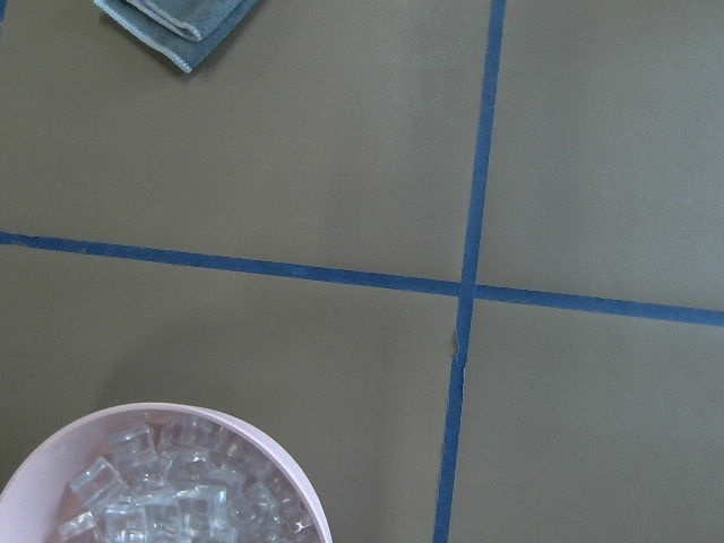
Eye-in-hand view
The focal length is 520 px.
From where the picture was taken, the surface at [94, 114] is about 0.412 metres away.
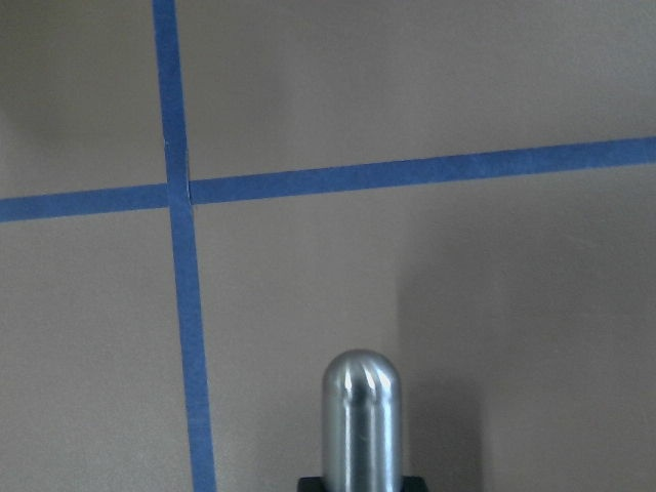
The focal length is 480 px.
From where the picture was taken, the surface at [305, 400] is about 0.190 metres away.
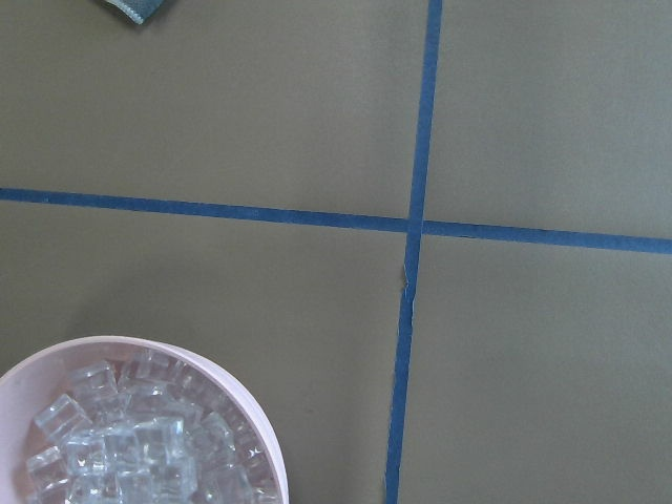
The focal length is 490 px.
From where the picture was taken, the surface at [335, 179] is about 0.360 metres away.
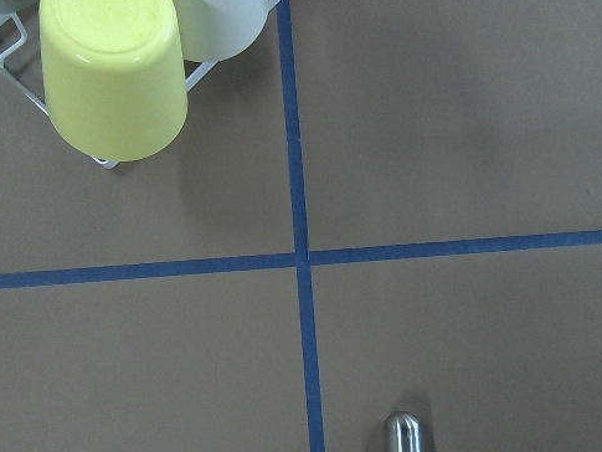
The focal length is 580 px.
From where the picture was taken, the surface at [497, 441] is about 0.383 metres away.
